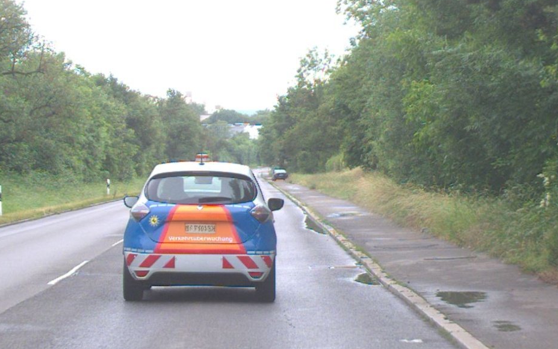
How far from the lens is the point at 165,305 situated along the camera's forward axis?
21.9 metres

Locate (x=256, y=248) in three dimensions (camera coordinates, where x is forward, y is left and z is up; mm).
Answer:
(21829, 242, -773)

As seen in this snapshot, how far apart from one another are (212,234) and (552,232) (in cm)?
795

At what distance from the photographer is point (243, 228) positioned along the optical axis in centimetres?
2187

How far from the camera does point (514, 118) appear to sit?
32.3 meters

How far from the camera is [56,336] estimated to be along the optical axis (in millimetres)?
18275

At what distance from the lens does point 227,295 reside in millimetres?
21867

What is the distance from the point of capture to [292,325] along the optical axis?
19.4 metres

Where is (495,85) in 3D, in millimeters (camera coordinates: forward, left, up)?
(32640, -3427, 1399)

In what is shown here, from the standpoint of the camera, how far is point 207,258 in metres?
21.8

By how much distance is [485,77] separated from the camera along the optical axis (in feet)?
105

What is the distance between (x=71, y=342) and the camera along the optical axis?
57.9 feet

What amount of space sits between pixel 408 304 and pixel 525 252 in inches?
272

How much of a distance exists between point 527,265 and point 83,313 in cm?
852

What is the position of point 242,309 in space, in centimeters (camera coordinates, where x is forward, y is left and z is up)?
(2177, 38, -142)
